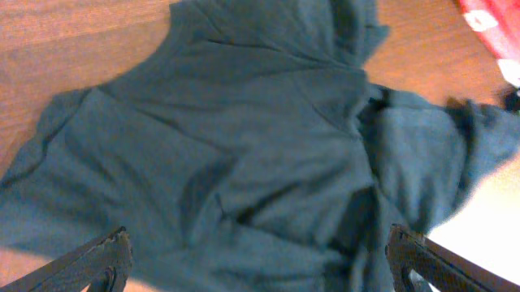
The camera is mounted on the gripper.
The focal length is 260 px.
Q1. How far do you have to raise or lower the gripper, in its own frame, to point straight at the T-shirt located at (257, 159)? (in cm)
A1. It's 8.7 centimeters down in the gripper's frame.

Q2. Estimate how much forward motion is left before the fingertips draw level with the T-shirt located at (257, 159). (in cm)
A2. 21.7 centimeters ahead.

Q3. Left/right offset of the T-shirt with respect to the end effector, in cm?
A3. 0.5 centimeters left to line up with the T-shirt.

